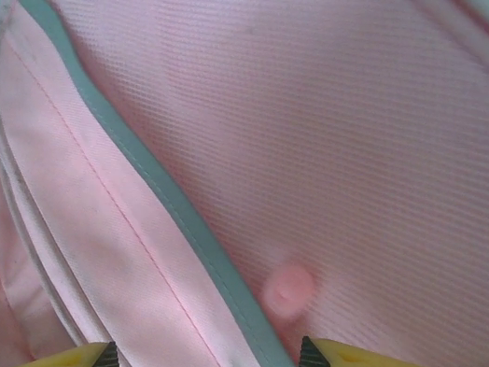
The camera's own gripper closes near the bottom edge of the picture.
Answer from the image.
- lateral gap from the gripper to the bag seen at 275,136: Right 2.1 cm
- the round pink stud seen at 289,286 side relative to gripper (left/right): Right
- TCP to the round pink stud seen at 289,286 along tool axis: 2.7 cm
